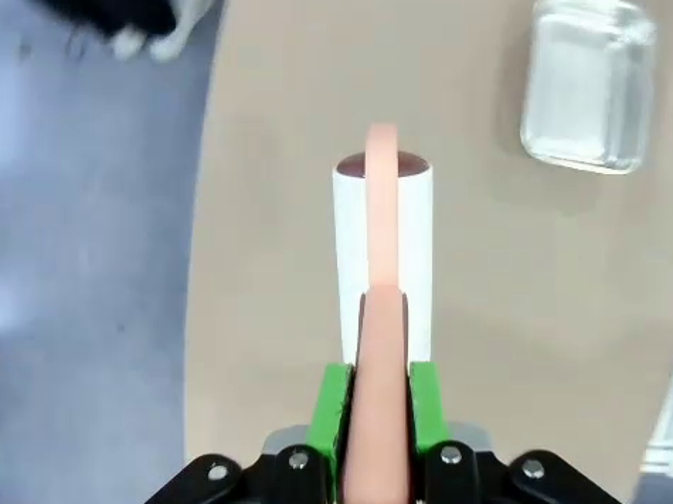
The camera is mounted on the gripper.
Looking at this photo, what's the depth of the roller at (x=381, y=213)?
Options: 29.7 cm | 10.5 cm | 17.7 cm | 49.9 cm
17.7 cm
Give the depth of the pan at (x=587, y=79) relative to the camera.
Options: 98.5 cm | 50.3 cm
50.3 cm
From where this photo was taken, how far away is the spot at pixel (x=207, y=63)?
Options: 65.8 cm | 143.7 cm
143.7 cm
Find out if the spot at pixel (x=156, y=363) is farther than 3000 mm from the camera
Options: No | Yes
No
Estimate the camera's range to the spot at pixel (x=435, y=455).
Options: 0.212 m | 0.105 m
0.105 m
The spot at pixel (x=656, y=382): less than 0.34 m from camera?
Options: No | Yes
No
